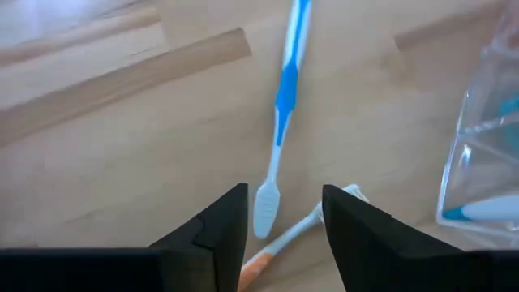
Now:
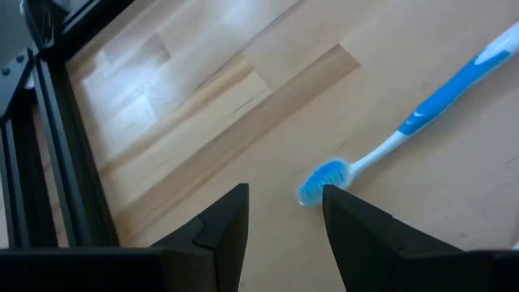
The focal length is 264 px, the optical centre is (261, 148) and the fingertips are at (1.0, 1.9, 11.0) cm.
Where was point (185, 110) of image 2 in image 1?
[78, 35]
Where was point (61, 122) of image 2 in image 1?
out of view
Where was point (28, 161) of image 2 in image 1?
out of view
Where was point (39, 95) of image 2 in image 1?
out of view
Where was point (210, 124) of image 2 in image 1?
[103, 59]
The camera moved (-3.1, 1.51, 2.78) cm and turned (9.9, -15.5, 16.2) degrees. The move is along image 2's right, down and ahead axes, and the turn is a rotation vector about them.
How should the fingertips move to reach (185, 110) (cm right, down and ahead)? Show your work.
In image 1: (78, 35)
Lens distortion: small, but the shift is too small to rely on once the turn is undone
Depth by eye ≈ 19.7 cm
Right of the camera = (x − centre x) × depth ÷ focal length = (185 − 261) × 19.7 ÷ 264 = -5.7 cm
Down from the camera = (y − centre y) × depth ÷ focal length = (110 − 148) × 19.7 ÷ 264 = -2.8 cm
From the fingertips = (right, down, depth) − fingertips = (-5.7, -2.8, 19.7) − (1.0, 1.9, 11.0) = (-6.7, -4.7, 8.7) cm
Between the fingers? no
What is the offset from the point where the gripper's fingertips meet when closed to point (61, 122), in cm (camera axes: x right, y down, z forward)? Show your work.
In image 1: out of view, so can't triangulate
Depth by eye ≈ 21.5 cm
Right of the camera ≈ -16.6 cm
Down from the camera ≈ -2.1 cm
From the fingertips = (right, down, depth) − fingertips = (-16.6, -2.1, 21.5) − (1.0, 1.9, 11.0) = (-17.6, -4.0, 10.5) cm
Between the fingers? no
